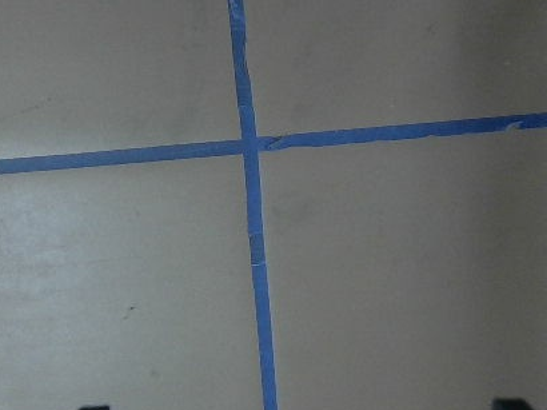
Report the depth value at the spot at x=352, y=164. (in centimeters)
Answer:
I'd estimate 42.9 cm.
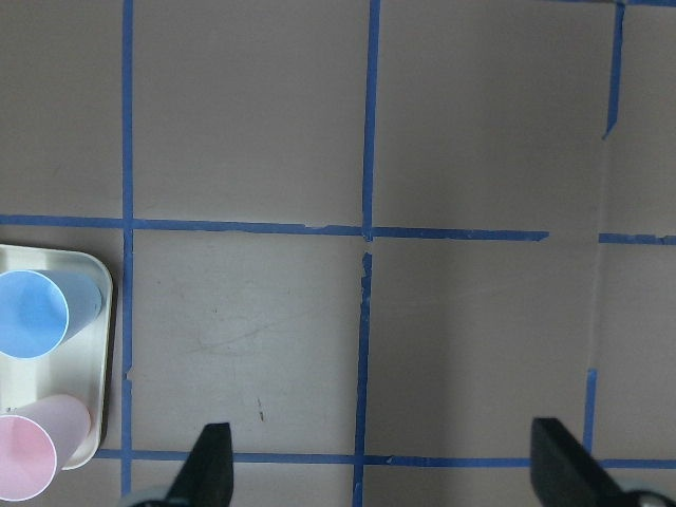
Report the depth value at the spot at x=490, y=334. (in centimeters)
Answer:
I'd estimate 50.8 cm.
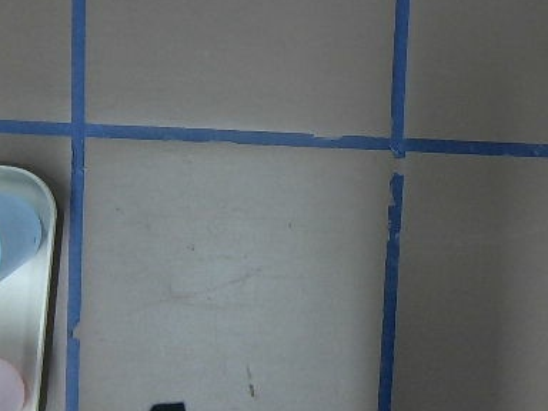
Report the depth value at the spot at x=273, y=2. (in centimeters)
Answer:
I'd estimate 48.5 cm.
